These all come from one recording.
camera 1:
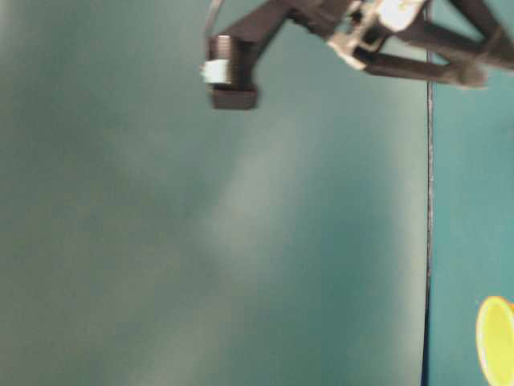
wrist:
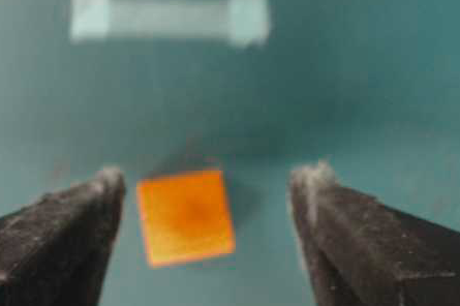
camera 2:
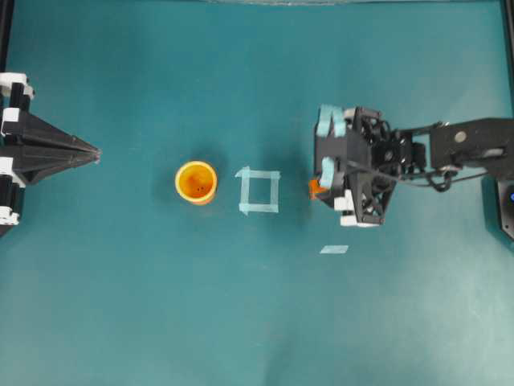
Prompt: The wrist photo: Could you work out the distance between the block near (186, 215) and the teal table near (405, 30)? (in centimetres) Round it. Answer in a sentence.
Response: Between the block near (186, 215) and the teal table near (405, 30), the distance is 10 cm.

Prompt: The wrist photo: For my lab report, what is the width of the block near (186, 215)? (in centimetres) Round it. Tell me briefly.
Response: The estimated width of the block near (186, 215) is 3 cm.

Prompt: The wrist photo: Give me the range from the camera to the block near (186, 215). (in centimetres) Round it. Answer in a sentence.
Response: The distance from the camera to the block near (186, 215) comes out to 21 cm.

